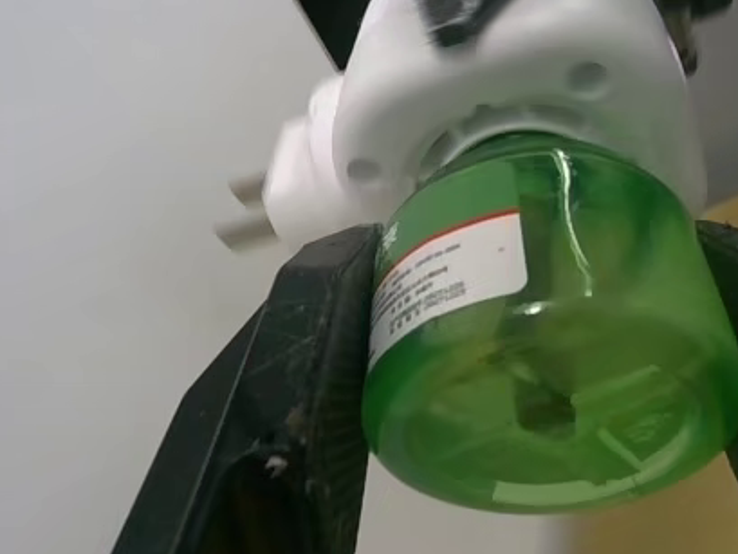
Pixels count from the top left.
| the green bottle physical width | 1.5 inches |
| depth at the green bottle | 2.8 inches |
